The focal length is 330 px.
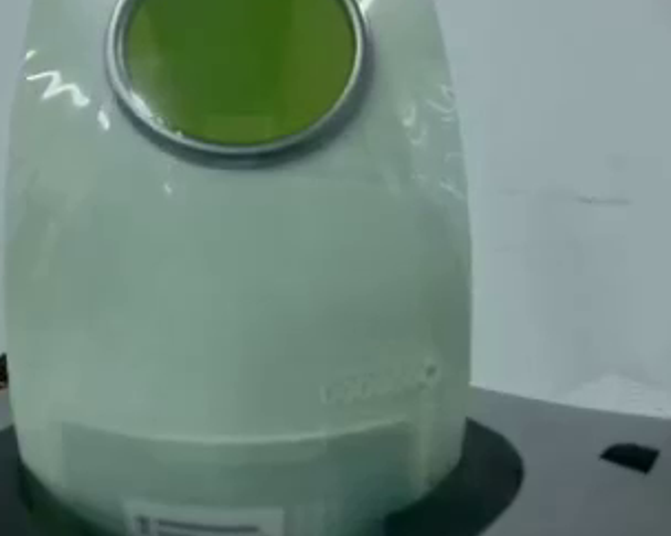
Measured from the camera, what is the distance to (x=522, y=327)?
69.4cm

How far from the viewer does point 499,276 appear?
0.655 metres

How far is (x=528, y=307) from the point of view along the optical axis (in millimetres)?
695

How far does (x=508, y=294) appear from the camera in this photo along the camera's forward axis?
669 millimetres

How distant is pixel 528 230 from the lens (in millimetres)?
673

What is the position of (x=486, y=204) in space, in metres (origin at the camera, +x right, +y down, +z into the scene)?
(0.288, -0.111, 0.626)

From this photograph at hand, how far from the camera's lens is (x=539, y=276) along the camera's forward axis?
2.290ft

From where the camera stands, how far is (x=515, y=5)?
63.3cm

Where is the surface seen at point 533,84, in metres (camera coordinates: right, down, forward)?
(0.461, -0.375, 0.657)

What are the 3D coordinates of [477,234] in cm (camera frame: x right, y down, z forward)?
(26.4, -5.5, 62.5)

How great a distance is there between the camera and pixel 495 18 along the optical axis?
611 millimetres

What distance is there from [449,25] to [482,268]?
47.5 cm

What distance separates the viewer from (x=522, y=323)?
0.693 m
